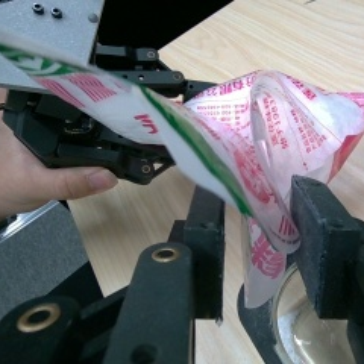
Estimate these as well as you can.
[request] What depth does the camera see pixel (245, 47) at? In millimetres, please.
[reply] 405
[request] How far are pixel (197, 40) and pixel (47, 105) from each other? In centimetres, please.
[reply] 32.7
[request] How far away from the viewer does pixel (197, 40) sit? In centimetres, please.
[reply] 45.4
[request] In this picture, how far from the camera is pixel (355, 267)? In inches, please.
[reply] 2.7
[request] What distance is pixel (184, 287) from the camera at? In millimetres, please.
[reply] 61
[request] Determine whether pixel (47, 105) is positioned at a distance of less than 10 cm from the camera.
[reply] no
